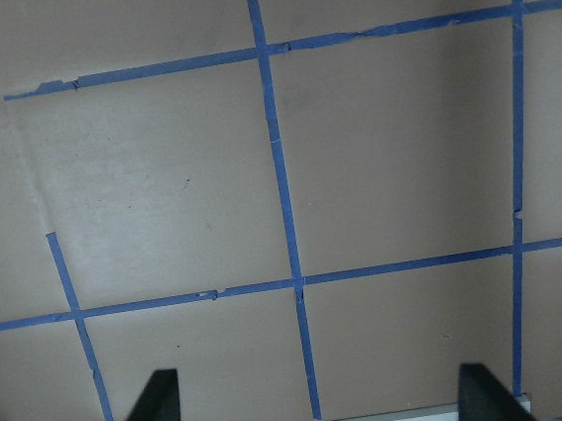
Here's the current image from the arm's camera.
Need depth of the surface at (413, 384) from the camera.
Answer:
0.547 m.
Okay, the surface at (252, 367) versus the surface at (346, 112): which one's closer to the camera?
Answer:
The surface at (346, 112).
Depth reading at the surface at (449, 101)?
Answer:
0.448 m.
